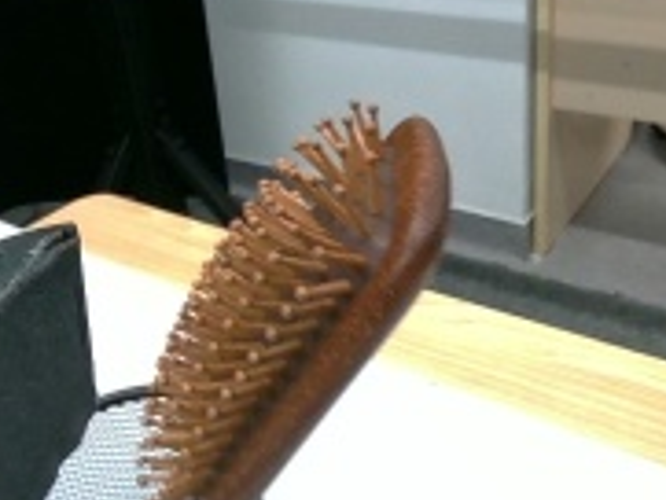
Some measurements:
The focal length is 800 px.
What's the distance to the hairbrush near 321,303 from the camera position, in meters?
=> Roughly 0.18 m
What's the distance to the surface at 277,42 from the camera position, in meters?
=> Roughly 1.68 m
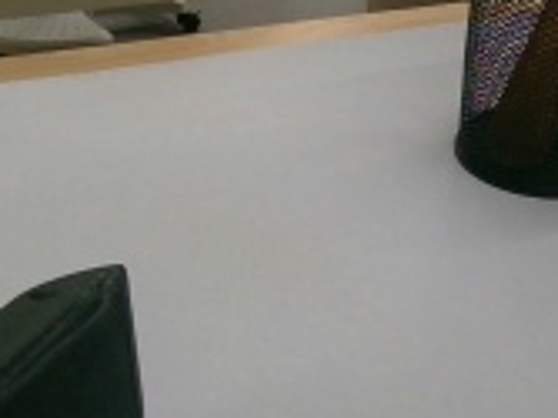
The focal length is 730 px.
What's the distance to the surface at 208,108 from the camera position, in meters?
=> Roughly 0.40 m
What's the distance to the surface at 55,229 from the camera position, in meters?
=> Roughly 0.31 m
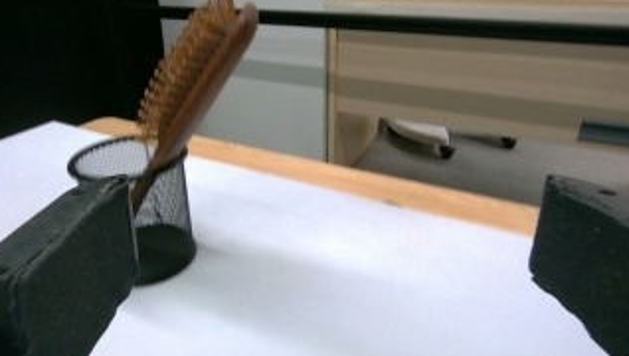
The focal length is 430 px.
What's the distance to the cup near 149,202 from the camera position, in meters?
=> Roughly 0.32 m
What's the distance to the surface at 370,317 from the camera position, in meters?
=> Roughly 0.31 m
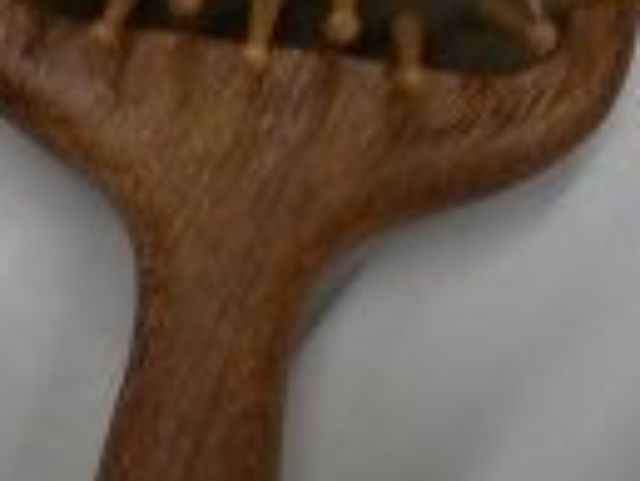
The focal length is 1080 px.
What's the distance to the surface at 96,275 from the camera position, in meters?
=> Roughly 0.13 m
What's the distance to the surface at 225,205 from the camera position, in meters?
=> Roughly 0.12 m
